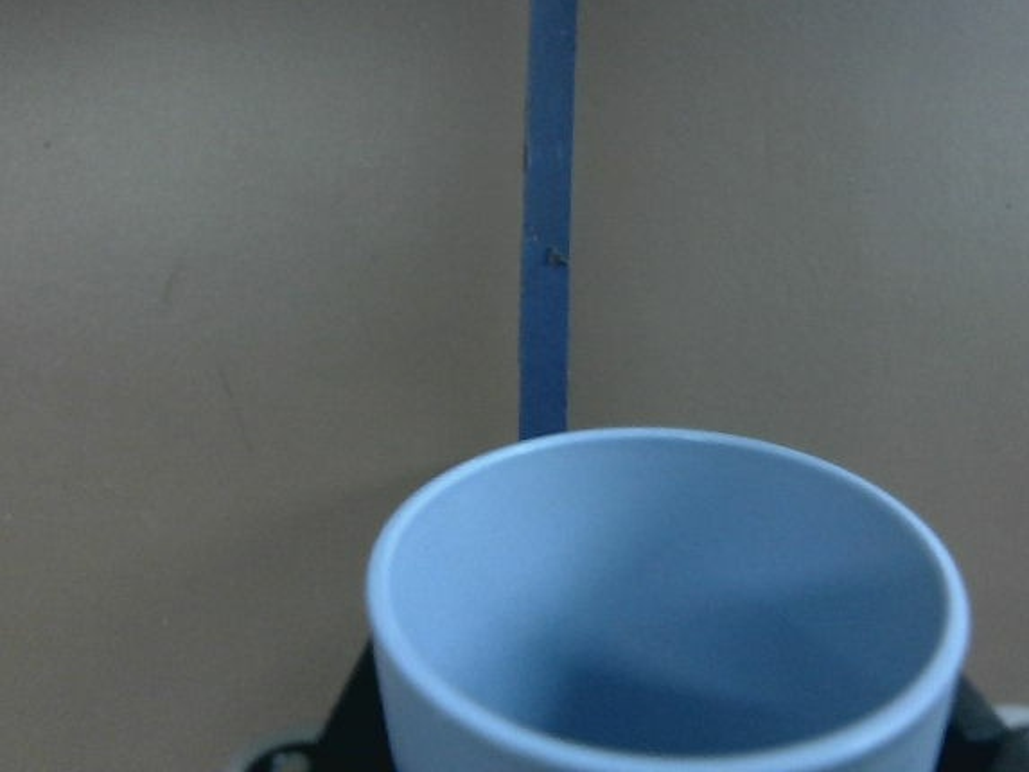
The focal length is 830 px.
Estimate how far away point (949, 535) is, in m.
0.19
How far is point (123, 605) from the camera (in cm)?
16.3
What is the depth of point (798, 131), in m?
0.19
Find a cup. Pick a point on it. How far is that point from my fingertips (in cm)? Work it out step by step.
Where the fingertips would meet: at (640, 644), depth ≈ 16.0 cm
Cup: at (616, 600), depth ≈ 15.0 cm
Forward = object depth − fingertip depth = 15.0 − 16.0 = -1.0 cm
Right of the fingertips ≈ -0.5 cm
Down from the fingertips ≈ -1.2 cm
Straight-line distance = √(forward² + right² + down²) = √((-1.0)² + (-0.5)² + (-1.2)²) = 1.6 cm
